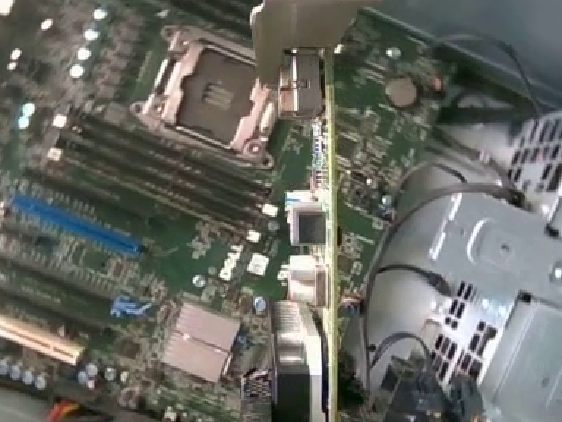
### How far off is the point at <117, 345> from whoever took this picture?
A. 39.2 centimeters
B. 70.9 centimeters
A.

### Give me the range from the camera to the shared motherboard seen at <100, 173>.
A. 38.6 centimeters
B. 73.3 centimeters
A.

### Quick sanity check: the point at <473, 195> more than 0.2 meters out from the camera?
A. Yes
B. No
A.

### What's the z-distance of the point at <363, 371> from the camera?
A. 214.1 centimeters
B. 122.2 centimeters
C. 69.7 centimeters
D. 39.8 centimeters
D.

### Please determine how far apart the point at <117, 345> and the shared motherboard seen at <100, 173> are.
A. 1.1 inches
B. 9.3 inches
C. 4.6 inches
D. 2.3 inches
C.

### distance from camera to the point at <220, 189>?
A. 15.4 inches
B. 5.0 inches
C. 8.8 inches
A.

